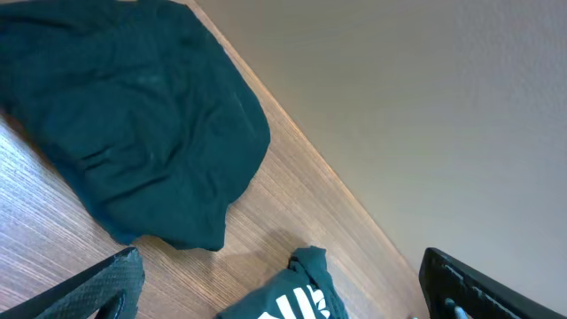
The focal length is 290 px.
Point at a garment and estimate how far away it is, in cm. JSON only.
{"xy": [127, 94], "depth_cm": 30.4}
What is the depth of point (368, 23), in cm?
42.7
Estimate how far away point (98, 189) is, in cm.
27.7
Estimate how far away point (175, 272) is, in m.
0.397
